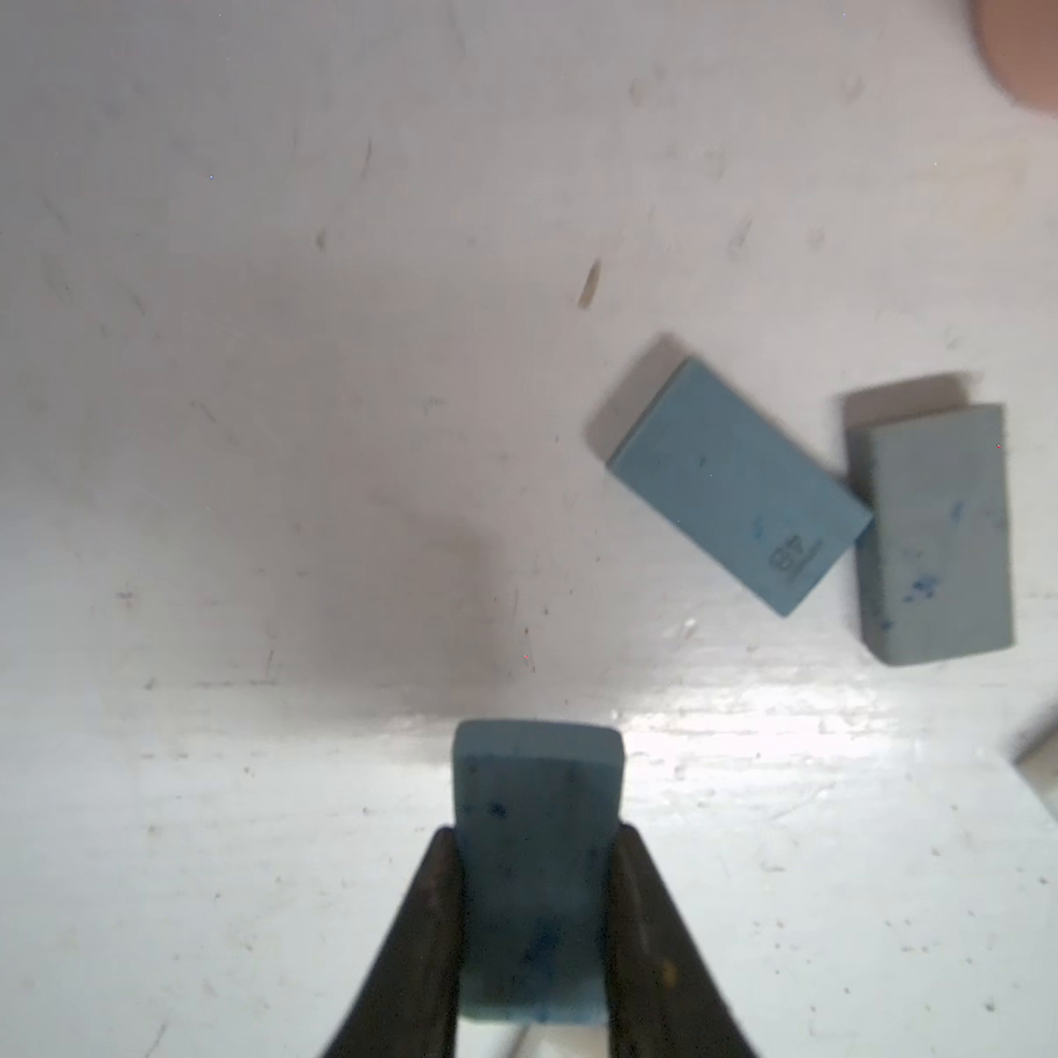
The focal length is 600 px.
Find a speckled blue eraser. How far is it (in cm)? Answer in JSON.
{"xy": [703, 457], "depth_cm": 10.7}
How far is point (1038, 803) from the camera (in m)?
0.128
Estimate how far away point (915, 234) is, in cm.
10.9
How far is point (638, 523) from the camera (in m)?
0.119
